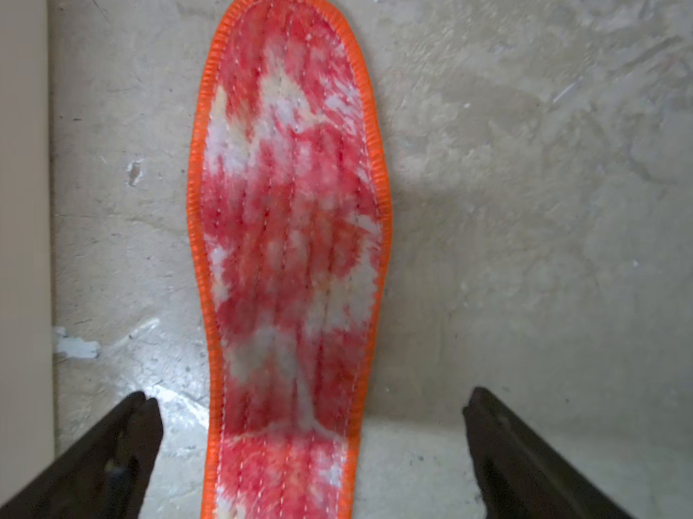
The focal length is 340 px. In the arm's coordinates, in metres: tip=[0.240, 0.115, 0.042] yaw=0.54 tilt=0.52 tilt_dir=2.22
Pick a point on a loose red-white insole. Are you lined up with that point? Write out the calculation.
Loose red-white insole: at (291, 228)
Spot straight below the gripper: (312, 371)
Gap right in the image ≈ -0.008 m
Gap up in the image ≈ 0.048 m
Image right, in the arm's axes = (cos(yaw), sin(yaw)) = (cos(0.54), sin(0.54)) = (0.858, 0.514)
Image up, in the arm's axes = (-sin(yaw), cos(yaw)) = (-0.514, 0.858)
Move = gap right × image right + gap up × image up = -0.008 × (0.858, 0.514) + 0.048 × (-0.514, 0.858) = (-0.032, 0.037) m
New position = tip + move = (0.240, 0.115) + (-0.032, 0.037) = (0.208, 0.152) m
Length of the move = √((-0.032)² + 0.037²) = 0.049 m
Lined up (within 0.02 m)? 0.049 ≥ 0.02, so no
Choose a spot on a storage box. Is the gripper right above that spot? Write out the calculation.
Storage box: at (2, 177)
Spot straight below the gripper: (312, 371)
Gap right in the image ≈ -0.100 m
Gap up in the image ≈ 0.062 m
Image right, in the arm's axes = (cos(yaw), sin(yaw)) = (cos(0.54), sin(0.54)) = (0.858, 0.514)
Image up, in the arm's axes = (-sin(yaw), cos(yaw)) = (-0.514, 0.858)
Move = gap right × image right + gap up × image up = -0.100 × (0.858, 0.514) + 0.062 × (-0.514, 0.858) = (-0.118, 0.002) m
New position = tip + move = (0.240, 0.115) + (-0.118, 0.002) = (0.122, 0.117) m
Length of the move = √((-0.118)² + 0.002²) = 0.118 m
Lined up (within 0.02 m)? 0.118 ≥ 0.02, so no
